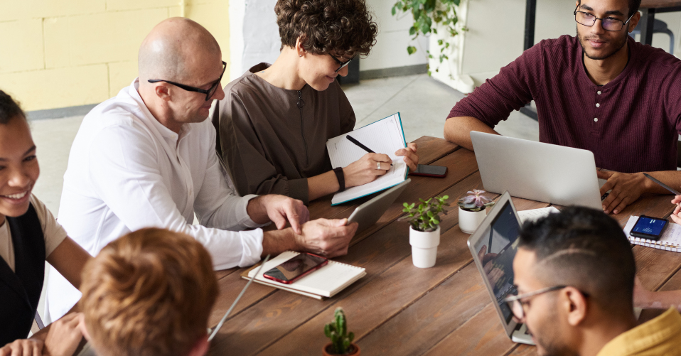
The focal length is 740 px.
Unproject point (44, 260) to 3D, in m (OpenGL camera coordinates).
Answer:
(-0.69, -0.19, -1.74)

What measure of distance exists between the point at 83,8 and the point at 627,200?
12.3ft

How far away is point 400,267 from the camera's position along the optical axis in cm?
184

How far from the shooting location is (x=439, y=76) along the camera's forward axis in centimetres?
568

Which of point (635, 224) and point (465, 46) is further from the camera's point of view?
point (465, 46)

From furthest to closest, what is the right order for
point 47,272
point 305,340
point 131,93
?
point 47,272 > point 131,93 > point 305,340

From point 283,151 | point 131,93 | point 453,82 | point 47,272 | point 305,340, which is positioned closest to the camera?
point 305,340

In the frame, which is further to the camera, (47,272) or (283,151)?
(47,272)

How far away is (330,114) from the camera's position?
2569 millimetres

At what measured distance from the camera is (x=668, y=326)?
116 cm

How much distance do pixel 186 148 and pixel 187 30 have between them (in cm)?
36

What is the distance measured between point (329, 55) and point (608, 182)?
92 centimetres

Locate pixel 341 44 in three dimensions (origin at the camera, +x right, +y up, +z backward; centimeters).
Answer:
(0, 41, -229)

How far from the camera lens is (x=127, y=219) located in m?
1.87

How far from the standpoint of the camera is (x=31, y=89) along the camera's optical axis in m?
4.80

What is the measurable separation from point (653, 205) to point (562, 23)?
3499mm

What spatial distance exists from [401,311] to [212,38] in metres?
0.91

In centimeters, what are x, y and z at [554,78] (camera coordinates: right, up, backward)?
(76, 35, -265)

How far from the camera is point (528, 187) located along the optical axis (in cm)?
217

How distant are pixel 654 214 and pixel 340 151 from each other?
98 cm

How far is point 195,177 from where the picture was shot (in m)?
2.20

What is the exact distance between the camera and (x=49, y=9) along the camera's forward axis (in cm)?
463

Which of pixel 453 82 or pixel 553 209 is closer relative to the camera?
pixel 553 209
